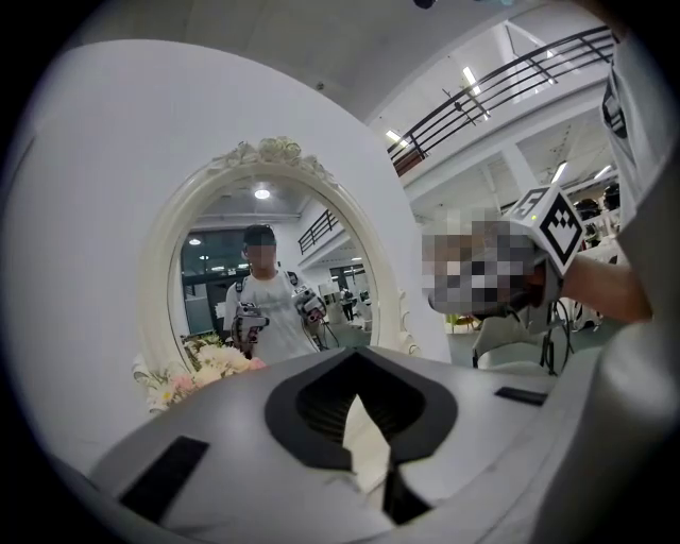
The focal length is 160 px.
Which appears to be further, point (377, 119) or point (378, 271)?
point (377, 119)

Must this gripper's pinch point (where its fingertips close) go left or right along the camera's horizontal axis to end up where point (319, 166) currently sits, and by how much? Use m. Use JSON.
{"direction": "left", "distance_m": 0.082}

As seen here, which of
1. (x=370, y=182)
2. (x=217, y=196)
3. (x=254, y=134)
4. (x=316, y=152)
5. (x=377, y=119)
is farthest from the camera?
(x=377, y=119)

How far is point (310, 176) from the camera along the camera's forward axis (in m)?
0.360

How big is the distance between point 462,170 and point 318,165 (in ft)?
7.542

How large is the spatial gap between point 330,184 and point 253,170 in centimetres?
18.8

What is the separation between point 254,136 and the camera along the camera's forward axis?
278 millimetres

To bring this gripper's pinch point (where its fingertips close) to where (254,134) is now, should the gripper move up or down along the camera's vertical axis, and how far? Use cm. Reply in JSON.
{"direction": "up", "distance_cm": 36.9}

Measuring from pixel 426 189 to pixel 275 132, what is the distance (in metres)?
2.572

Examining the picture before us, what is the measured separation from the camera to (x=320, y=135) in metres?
0.444

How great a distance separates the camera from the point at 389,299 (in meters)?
0.431

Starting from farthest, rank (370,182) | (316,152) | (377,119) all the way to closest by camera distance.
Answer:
(377,119) > (370,182) > (316,152)

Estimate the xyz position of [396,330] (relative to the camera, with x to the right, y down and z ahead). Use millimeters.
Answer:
(132, 173, 410)

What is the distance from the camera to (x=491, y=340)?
0.796 m

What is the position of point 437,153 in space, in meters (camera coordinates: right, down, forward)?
(1.281, -1.655, 1.852)

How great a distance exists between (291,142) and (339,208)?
20.6cm

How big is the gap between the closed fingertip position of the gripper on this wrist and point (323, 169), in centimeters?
40.8

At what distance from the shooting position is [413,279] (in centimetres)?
56.8

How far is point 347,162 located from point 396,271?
408 millimetres

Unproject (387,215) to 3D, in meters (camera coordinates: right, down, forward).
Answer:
(0.142, -0.193, 0.561)

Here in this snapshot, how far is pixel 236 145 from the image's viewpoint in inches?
9.71

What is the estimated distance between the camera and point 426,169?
6.831 ft

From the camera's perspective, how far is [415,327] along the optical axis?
49.0 cm

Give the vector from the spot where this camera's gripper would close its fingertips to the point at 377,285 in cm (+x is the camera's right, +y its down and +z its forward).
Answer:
(7.4, -0.4, 33.2)

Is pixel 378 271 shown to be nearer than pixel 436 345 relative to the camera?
Yes

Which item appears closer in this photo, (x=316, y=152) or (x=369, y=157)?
(x=316, y=152)

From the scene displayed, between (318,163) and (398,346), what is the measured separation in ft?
1.741
